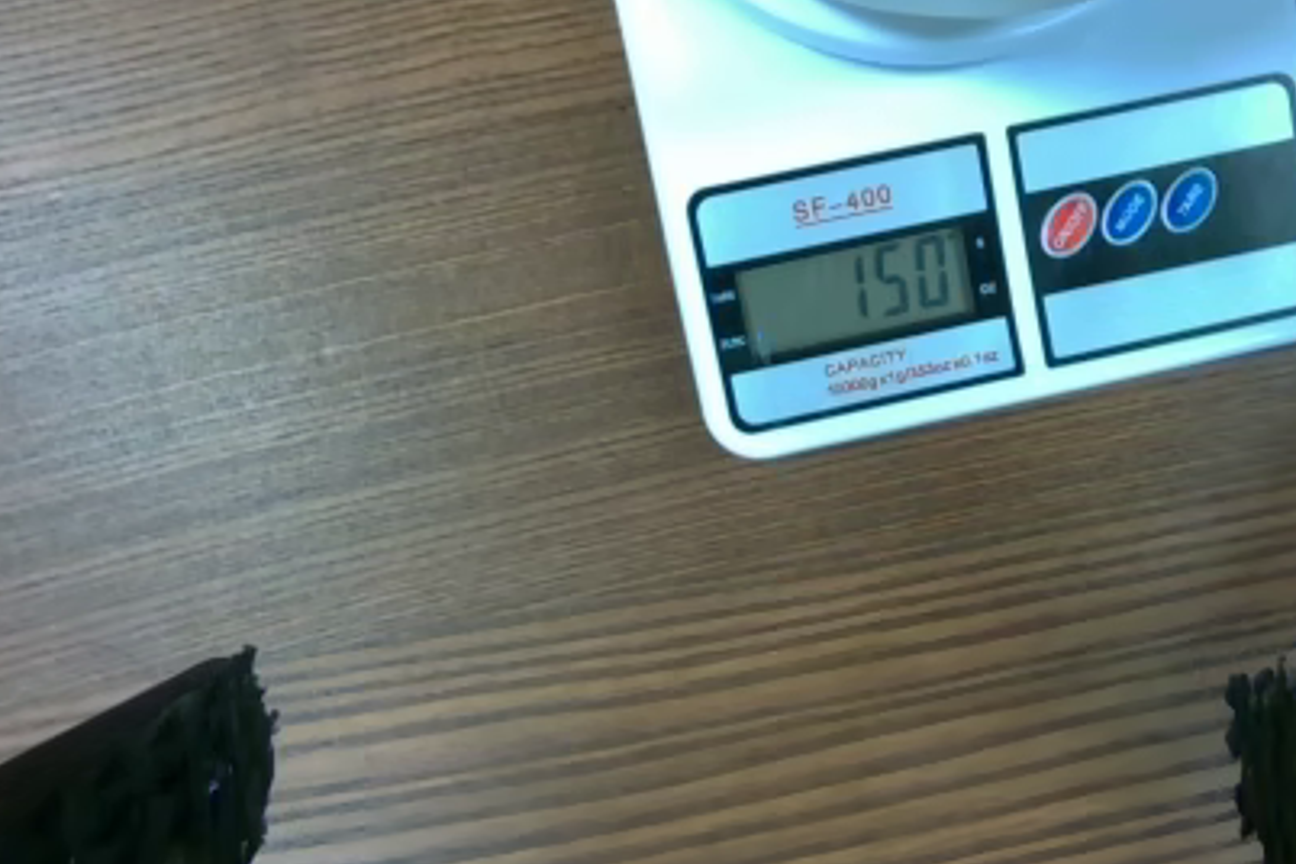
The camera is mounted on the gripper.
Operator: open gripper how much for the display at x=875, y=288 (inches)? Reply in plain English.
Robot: The span of the display at x=875, y=288 from edge to edge is 0.8 in.
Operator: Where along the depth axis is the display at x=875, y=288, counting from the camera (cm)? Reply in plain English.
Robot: The distance between the lens and the display at x=875, y=288 is 23.6 cm.
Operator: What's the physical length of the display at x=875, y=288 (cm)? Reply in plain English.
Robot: Physically, the display at x=875, y=288 is about 5.0 cm in length.
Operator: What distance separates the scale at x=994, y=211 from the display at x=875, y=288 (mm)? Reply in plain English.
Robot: A string stretched from the scale at x=994, y=211 to the display at x=875, y=288 would measure 32 mm.
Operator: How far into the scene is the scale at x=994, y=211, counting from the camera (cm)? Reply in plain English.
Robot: Seen from the camera, the scale at x=994, y=211 lies at a depth of 23.5 cm.
